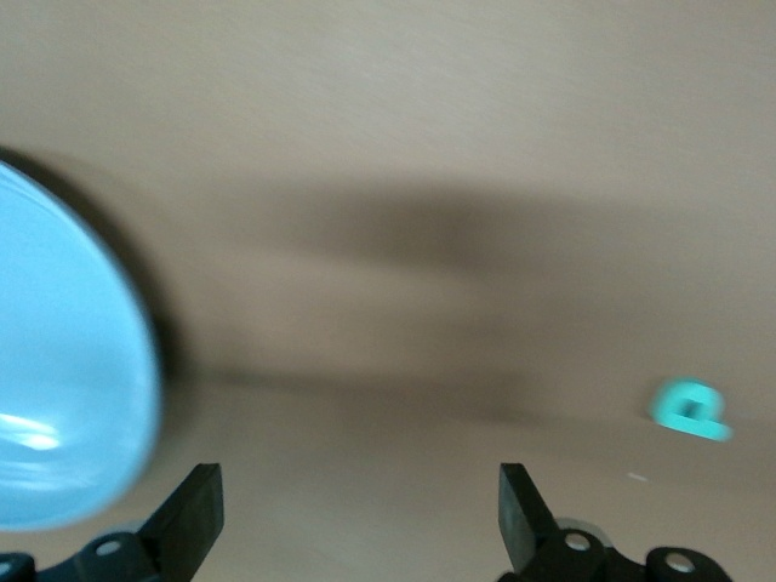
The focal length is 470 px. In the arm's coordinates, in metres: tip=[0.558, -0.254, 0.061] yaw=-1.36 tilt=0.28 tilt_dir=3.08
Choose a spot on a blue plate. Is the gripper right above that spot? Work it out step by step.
Blue plate: pixel (79, 366)
Spot straight below the gripper: (380, 375)
Gap right in the image ≈ -0.148 m
Gap up in the image ≈ 0.006 m
Image right, in the arm's axes = (cos(yaw), sin(yaw)) = (cos(-1.36), sin(-1.36)) = (0.209, -0.978)
Image up, in the arm's axes = (-sin(yaw), cos(yaw)) = (0.978, 0.209)
Move = gap right × image right + gap up × image up = -0.148 × (0.209, -0.978) + 0.006 × (0.978, 0.209) = (-0.025, 0.146) m
New position = tip + move = (0.558, -0.254) + (-0.025, 0.146) = (0.533, -0.108) m
Distance to move = √((-0.025)² + 0.146²) = 0.148 m
Lined up (within 0.02 m)? 0.148 ≥ 0.02, so no
